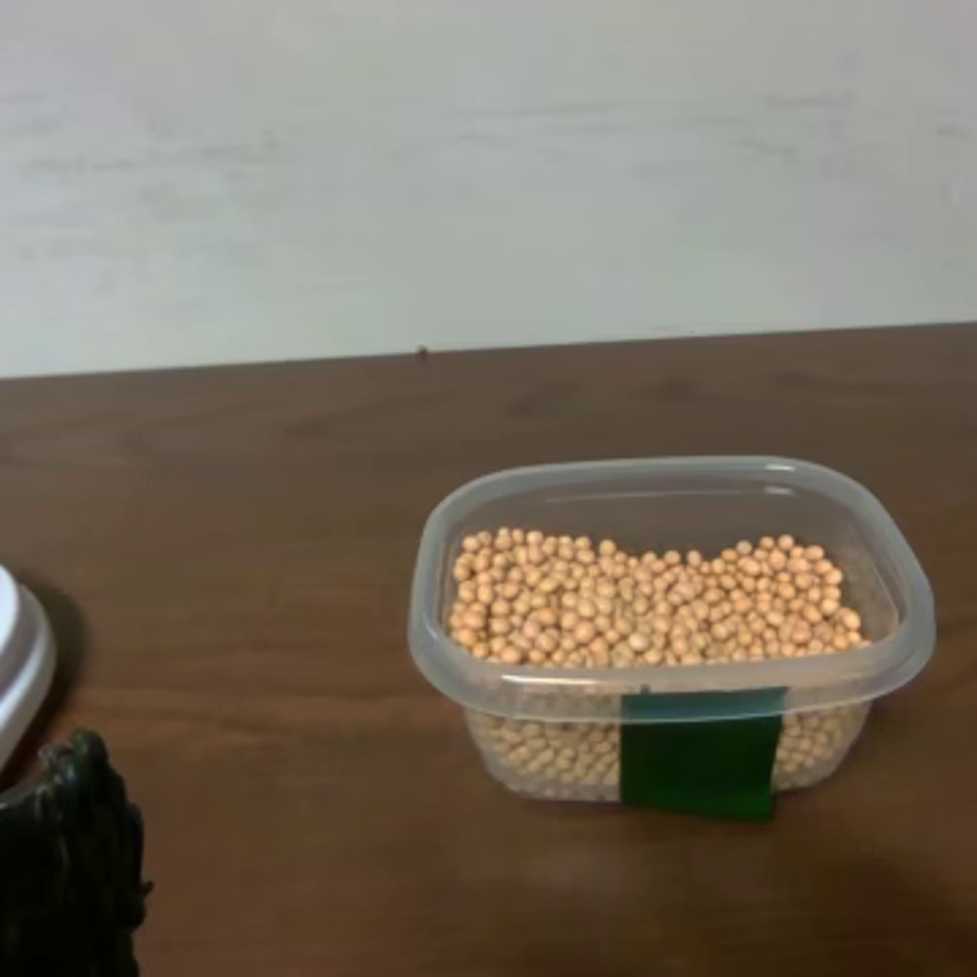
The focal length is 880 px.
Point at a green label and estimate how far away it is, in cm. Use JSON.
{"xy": [698, 761], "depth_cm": 26.4}
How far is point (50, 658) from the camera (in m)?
0.345
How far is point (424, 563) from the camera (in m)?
0.293
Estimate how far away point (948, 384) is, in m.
0.545
